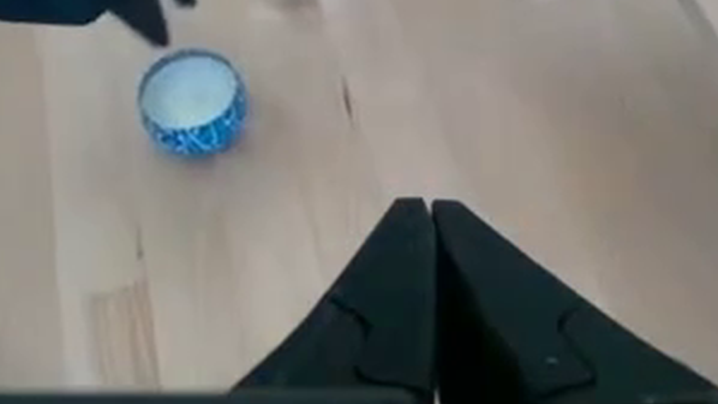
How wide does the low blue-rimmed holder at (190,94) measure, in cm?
The low blue-rimmed holder at (190,94) is approximately 5.9 centimetres in width.
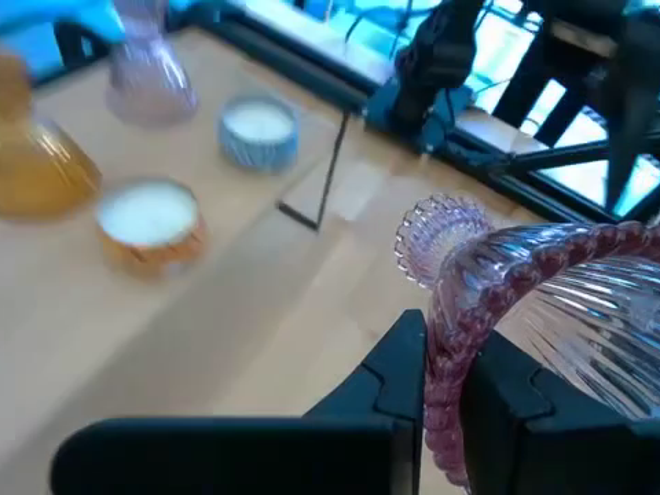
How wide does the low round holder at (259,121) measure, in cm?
The low round holder at (259,121) is approximately 5.8 centimetres in width.
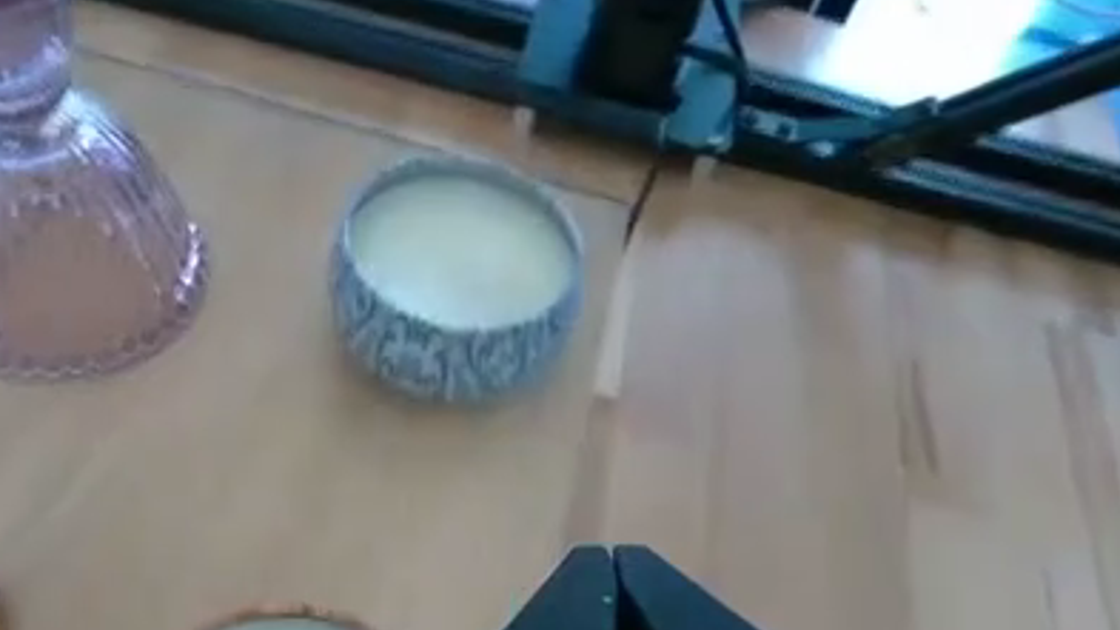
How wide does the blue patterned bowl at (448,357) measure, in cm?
The blue patterned bowl at (448,357) is approximately 5.9 centimetres in width.
